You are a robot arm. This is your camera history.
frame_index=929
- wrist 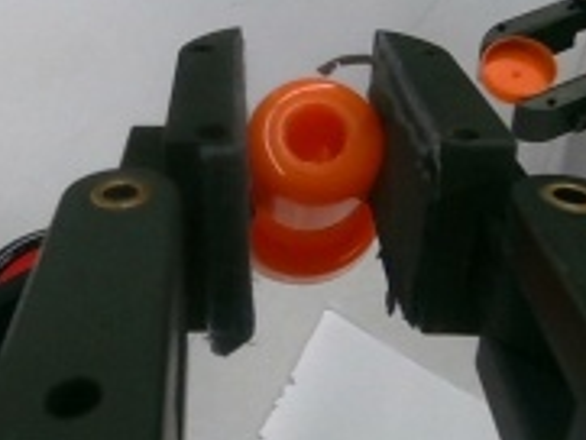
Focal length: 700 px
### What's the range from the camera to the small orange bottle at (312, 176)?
0.098 m

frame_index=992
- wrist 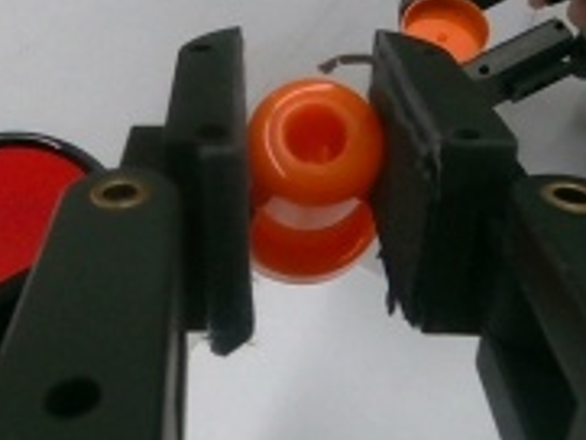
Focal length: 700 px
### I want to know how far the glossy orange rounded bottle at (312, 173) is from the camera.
0.098 m

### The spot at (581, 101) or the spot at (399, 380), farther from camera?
The spot at (581, 101)

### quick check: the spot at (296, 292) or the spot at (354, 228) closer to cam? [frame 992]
The spot at (354, 228)

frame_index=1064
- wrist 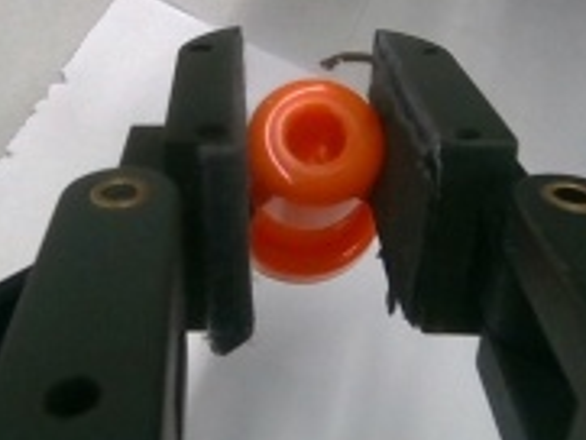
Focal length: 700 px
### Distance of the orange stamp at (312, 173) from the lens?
0.097 m

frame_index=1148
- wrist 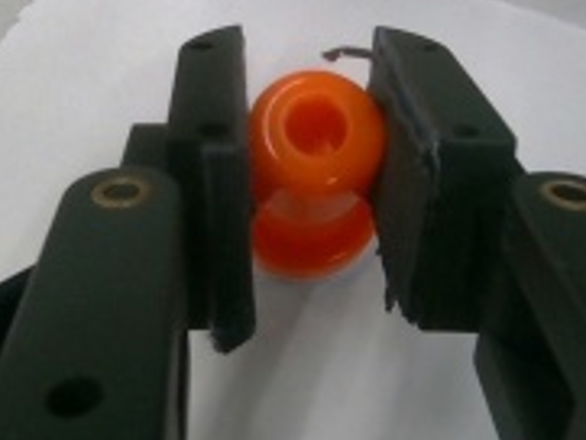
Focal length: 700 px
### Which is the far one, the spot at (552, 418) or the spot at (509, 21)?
The spot at (509, 21)

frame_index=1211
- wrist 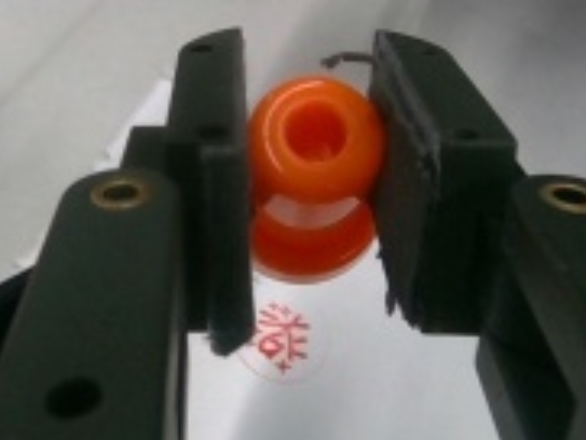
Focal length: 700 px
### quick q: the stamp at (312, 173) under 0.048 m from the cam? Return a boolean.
False

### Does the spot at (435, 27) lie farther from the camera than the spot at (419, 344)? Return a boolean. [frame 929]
True

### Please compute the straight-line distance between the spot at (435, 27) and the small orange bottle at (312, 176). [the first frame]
0.331 m

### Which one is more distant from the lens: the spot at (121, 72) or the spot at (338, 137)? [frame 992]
The spot at (121, 72)

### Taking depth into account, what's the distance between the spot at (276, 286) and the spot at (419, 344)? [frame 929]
0.056 m

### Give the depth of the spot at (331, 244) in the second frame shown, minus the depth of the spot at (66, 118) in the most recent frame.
-0.086 m

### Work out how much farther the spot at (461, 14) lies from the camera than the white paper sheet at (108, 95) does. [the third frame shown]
0.040 m

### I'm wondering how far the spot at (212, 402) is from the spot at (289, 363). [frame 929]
0.031 m

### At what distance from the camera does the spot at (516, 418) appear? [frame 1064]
0.076 m

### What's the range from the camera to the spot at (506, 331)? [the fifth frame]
0.079 m

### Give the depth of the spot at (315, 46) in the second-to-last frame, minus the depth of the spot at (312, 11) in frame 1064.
-0.055 m

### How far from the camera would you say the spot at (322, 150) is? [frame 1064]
0.102 m

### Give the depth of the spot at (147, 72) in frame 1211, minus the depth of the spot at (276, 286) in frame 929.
-0.056 m

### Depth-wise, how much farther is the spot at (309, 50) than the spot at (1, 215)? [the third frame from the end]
0.038 m

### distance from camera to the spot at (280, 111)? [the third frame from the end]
0.099 m

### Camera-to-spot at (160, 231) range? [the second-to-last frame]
0.068 m

